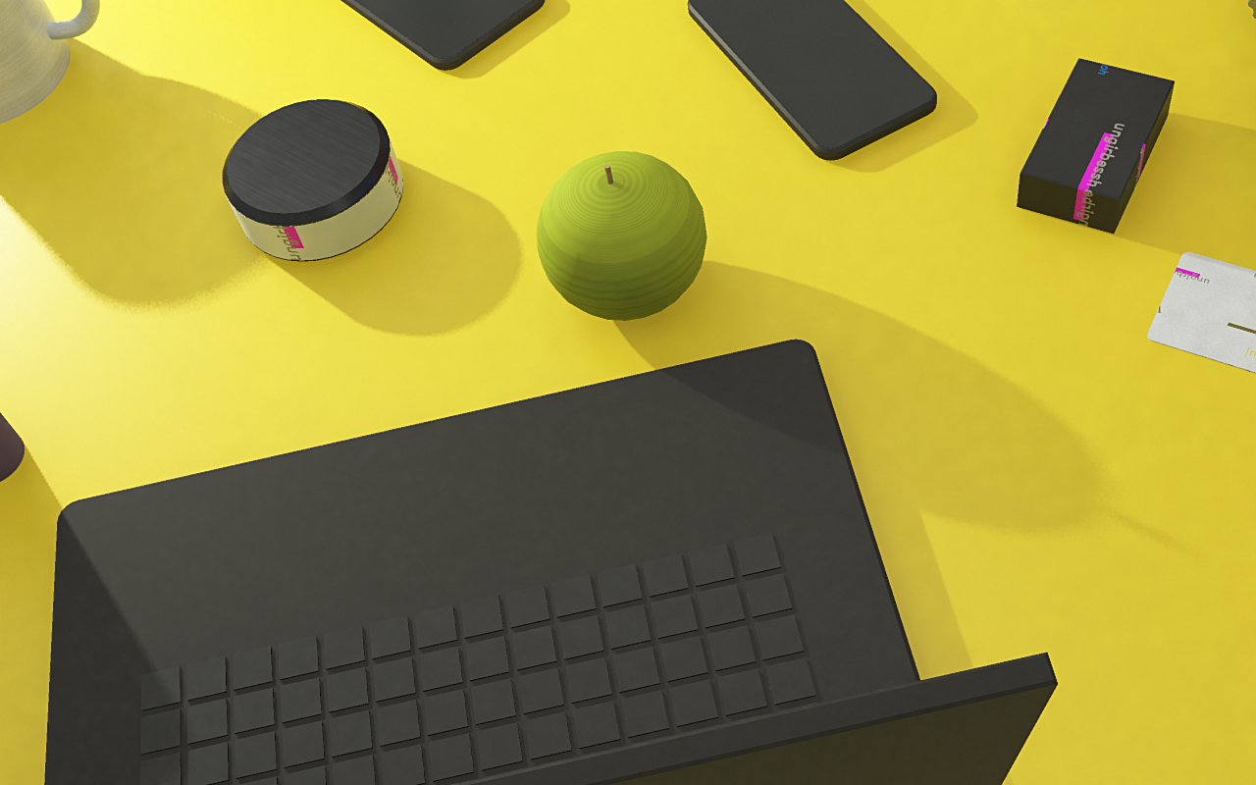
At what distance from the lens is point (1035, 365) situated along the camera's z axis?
682 mm

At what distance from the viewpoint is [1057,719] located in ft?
1.929

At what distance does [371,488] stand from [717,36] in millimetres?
312

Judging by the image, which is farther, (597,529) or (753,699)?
(597,529)

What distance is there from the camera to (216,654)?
2.095 ft

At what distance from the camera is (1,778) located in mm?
632

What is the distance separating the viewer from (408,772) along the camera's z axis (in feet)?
1.956

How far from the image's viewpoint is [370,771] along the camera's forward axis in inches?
23.56

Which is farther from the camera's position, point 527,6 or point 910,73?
point 527,6

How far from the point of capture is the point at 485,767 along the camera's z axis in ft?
1.946

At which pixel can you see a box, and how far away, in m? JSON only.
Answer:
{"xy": [1095, 145], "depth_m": 0.718}

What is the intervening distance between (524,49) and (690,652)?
0.379m

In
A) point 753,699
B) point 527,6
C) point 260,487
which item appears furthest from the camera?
point 527,6

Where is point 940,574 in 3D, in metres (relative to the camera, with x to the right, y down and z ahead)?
(0.126, 0.073, 0.629)

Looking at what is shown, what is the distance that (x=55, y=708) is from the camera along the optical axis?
63.4 centimetres

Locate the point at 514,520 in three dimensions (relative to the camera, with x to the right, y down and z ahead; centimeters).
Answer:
(-4.8, 5.4, 65.7)

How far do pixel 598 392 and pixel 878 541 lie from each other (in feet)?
0.458

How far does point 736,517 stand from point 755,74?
0.869 ft
